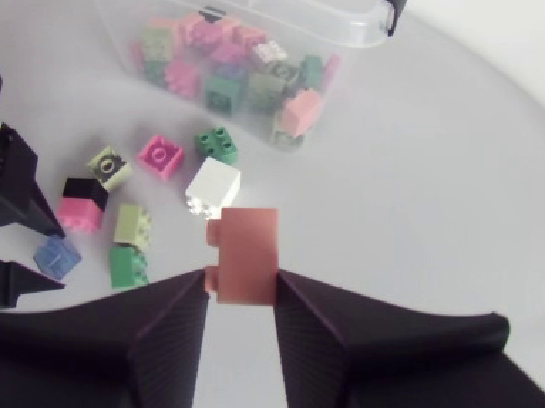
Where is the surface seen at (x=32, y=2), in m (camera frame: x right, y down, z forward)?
(-0.469, -0.401, 0.413)

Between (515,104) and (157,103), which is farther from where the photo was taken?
(515,104)

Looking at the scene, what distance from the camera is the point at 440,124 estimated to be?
1.183ft

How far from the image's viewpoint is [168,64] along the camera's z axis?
0.923 ft

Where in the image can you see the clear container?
(364, 23)

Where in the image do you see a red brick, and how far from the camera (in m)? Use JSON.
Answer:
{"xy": [251, 243], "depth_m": 0.104}

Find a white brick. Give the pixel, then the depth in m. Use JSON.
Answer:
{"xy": [214, 184], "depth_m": 0.259}

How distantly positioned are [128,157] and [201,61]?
119mm

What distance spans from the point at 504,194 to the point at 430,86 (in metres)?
0.177

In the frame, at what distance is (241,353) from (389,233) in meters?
0.170

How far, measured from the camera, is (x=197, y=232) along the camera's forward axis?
272mm

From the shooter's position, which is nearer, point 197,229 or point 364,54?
point 197,229

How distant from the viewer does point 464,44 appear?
1.526 feet

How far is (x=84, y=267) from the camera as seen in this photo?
24.5 centimetres

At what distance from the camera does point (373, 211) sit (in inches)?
11.77

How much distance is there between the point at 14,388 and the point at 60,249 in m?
0.233

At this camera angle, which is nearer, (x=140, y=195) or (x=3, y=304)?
(x=3, y=304)

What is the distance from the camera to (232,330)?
0.794ft

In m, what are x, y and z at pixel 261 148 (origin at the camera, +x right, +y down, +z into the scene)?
(-0.011, -0.054, 0.314)

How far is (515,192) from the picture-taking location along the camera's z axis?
33.5 centimetres
